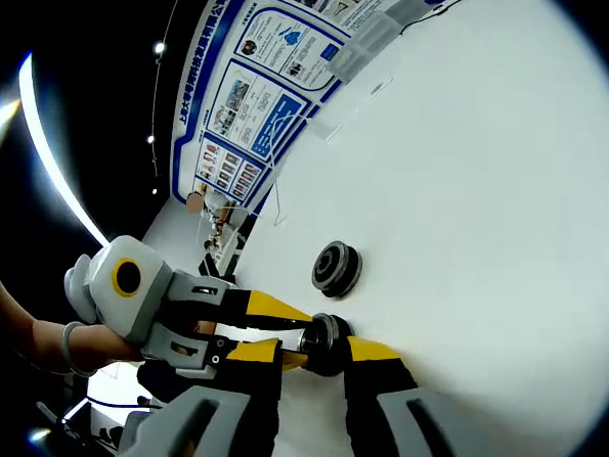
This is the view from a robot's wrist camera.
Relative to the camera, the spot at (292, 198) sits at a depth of 49.3cm.
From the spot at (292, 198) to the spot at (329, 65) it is 79.0cm.
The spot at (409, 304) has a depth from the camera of 10.2cm.
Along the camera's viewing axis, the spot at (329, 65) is 81.3cm out.
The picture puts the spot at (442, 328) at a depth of 7.7cm.
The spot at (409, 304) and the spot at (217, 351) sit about 12.2cm from each other.
